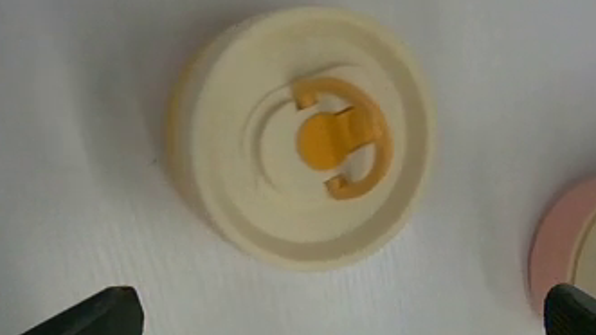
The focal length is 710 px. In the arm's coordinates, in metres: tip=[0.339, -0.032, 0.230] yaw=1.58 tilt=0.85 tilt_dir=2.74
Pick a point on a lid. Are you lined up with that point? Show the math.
Lid: pixel (299, 114)
Going straight down, the gripper lands at: (161, 209)
Error right in the picture ~ 0.048 m
Error up in the picture ~ 0.045 m
Picture right, in the arm's axes = (cos(yaw), sin(yaw)) = (cos(1.58), sin(1.58)) = (-0.009, 1.000)
Picture up, in the arm's axes = (-sin(yaw), cos(yaw)) = (-1.000, -0.009)
Move = error right * picture right + error up * picture up = 0.048 * (-0.009, 1.000) + 0.045 * (-1.000, -0.009) = (-0.045, 0.048) m
Goal = tip + move = (0.339, -0.032) + (-0.045, 0.048) = (0.294, 0.016) m
Distance to move = sqrt((-0.045)**2 + 0.048**2) = 0.066 m
Lined up (within 0.02 m)? 0.066 >= 0.02, so no
